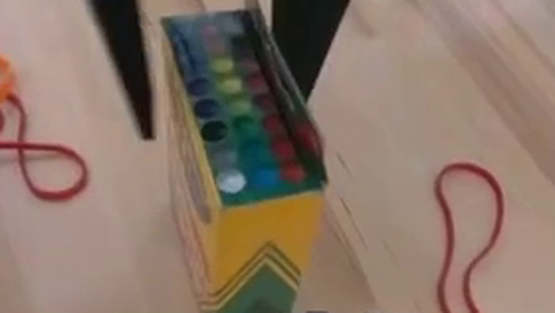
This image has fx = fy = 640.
<question>Where along the depth axis is the surface at 108,252, counting from the camera (m)?</question>
<answer>0.254 m</answer>
<question>What's the camera's distance to the surface at 280,153 (m)?</question>
<answer>0.168 m</answer>
<question>How much depth separates the surface at 18,222 from the surface at 385,2 (m)?</question>
<answer>0.116 m</answer>
<question>Is it the case that the surface at 314,12 is closer to the camera than the surface at 433,207?</question>
<answer>yes</answer>
<question>What's the distance to the surface at 409,187 from the camera position (m)?</question>
<answer>0.292 m</answer>
<question>The surface at 314,12 is how far from the surface at 108,252 (m)?</question>
<answer>0.132 m</answer>
<question>distance the surface at 433,207 and the surface at 18,222
[m]</question>
<answer>0.175 m</answer>
